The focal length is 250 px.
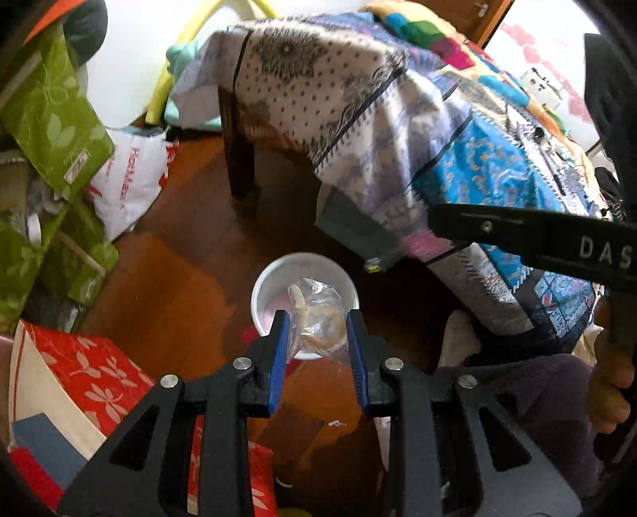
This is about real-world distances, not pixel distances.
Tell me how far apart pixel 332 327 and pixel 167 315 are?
21.97 inches

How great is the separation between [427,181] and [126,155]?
2.185 ft

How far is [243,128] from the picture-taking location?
36.8cm

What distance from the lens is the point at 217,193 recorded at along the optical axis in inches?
25.68

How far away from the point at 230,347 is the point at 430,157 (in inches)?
21.41

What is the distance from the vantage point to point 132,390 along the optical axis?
0.31m

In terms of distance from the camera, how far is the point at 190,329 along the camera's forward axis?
1.670 ft

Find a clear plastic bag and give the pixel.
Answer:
(319, 318)

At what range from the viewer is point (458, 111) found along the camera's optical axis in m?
0.25

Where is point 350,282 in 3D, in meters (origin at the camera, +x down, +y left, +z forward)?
(0.046, -0.055, 0.428)

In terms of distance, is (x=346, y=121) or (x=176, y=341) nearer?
(x=346, y=121)

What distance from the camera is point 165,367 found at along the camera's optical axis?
0.46m

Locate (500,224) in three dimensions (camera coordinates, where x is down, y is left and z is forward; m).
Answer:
(-0.014, -0.079, 0.085)

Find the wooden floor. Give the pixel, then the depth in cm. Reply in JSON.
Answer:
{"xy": [187, 255], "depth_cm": 57.2}

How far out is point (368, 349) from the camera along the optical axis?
0.09m

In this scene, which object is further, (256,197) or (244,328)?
(256,197)

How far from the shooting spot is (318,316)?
117 mm

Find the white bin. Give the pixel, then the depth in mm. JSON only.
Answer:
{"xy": [263, 286], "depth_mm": 416}

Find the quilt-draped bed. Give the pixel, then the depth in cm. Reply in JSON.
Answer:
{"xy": [358, 119], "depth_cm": 24.1}

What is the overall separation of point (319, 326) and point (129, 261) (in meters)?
0.67

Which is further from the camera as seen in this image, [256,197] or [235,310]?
[256,197]
